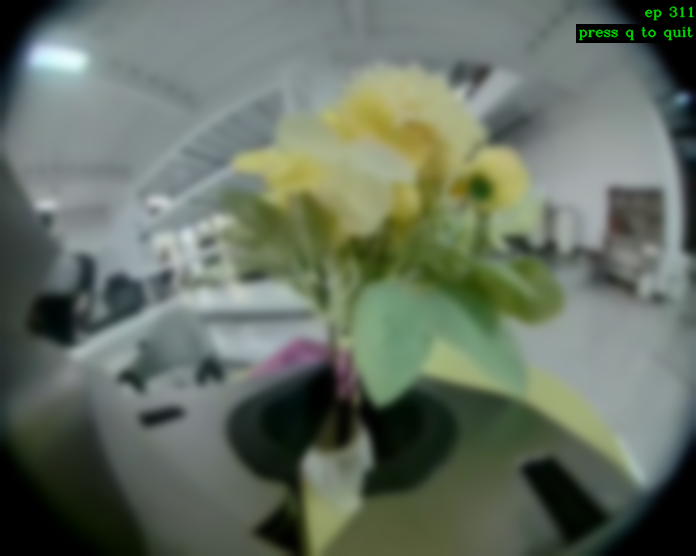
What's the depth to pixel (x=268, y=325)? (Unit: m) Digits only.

1.70

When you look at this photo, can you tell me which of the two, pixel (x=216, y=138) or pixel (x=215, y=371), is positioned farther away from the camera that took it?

pixel (x=216, y=138)

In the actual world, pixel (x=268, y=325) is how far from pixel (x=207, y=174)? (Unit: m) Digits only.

1.76

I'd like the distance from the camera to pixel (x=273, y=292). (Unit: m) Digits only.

1.17

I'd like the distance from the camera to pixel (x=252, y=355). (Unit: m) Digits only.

1.27

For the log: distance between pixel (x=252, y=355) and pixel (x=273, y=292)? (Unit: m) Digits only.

0.63

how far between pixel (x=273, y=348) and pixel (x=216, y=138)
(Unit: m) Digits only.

1.75

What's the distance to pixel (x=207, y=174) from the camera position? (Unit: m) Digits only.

1.32

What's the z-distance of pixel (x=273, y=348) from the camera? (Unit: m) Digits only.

1.34

